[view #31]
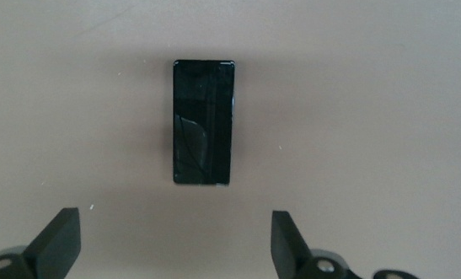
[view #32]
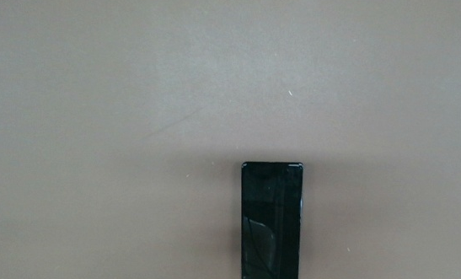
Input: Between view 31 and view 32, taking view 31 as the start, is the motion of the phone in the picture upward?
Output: No.
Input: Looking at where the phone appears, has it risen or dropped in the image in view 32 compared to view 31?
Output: Dropped.
